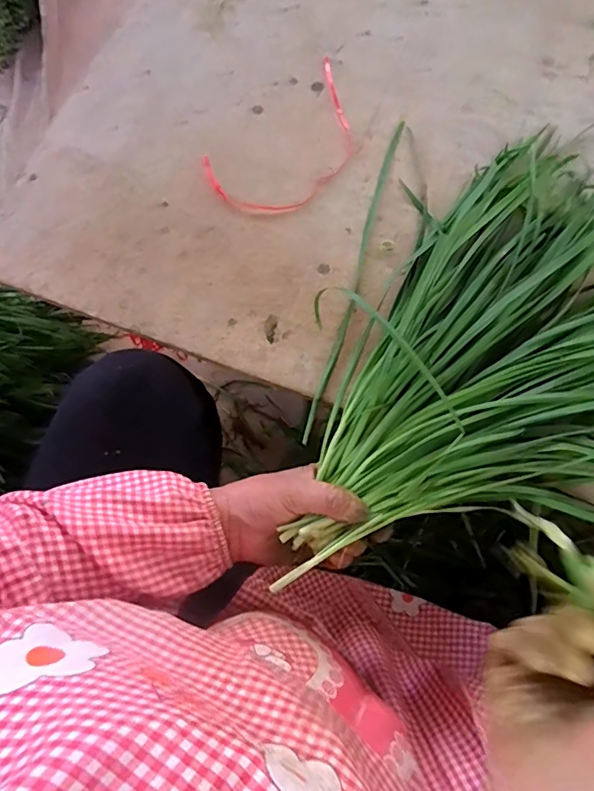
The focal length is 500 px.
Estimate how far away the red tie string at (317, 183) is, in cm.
49.6
